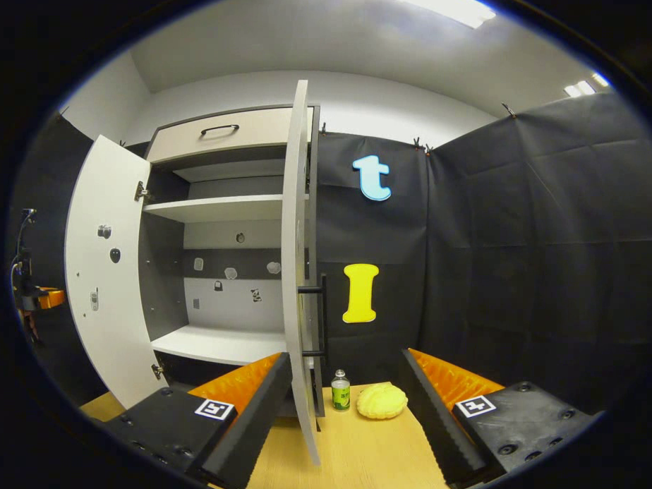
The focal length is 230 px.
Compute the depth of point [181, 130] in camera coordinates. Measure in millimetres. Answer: Roughly 446 millimetres.
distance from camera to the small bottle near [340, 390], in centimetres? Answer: Roughly 56.7 centimetres.
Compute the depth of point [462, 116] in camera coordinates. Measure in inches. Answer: Roughly 60.6 inches.
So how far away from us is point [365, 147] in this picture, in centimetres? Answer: Roughly 100.8 centimetres.
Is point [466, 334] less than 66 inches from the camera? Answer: Yep.
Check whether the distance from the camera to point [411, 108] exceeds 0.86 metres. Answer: Yep.
